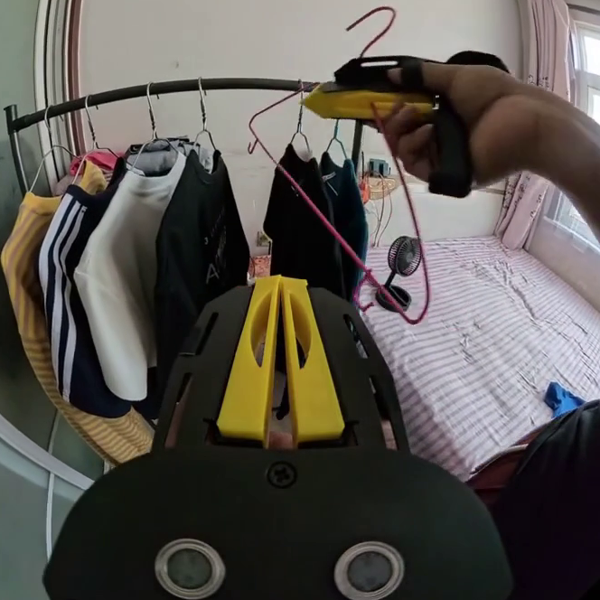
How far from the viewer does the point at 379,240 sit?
1.699 metres

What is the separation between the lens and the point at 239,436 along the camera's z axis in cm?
6.4

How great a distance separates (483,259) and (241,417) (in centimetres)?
230.4

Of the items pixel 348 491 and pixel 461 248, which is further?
pixel 461 248

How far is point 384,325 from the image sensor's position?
1228mm

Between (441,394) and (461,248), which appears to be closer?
(441,394)

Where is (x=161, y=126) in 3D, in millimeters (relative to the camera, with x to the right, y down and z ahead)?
(-726, -920, 1026)

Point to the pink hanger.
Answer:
(351,252)

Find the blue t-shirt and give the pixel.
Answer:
(561,398)

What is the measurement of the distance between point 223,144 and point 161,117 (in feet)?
1.265

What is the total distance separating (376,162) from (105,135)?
162.0 cm

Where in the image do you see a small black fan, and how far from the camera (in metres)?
[401, 268], 1.191 metres

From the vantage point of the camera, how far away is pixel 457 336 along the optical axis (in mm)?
1173

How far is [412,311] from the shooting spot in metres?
1.269

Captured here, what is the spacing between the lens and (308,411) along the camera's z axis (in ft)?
0.230

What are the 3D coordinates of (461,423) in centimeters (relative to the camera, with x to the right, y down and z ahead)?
(62.5, 47.8, 81.6)

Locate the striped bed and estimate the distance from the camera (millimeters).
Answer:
[486,344], 1122 millimeters

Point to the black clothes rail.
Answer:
(179, 86)

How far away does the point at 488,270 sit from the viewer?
165.4cm

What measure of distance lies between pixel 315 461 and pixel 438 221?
2204 millimetres

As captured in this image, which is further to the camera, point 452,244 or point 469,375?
point 452,244

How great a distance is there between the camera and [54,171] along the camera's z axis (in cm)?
68.9
